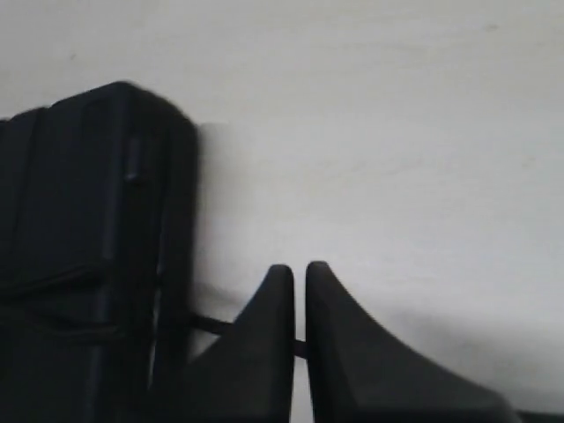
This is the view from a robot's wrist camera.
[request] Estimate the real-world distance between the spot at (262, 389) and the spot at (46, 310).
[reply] 185mm.
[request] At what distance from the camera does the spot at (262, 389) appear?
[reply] 59mm.
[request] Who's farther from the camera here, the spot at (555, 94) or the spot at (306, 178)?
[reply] The spot at (306, 178).
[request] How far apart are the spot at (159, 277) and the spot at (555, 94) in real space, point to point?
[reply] 201mm.
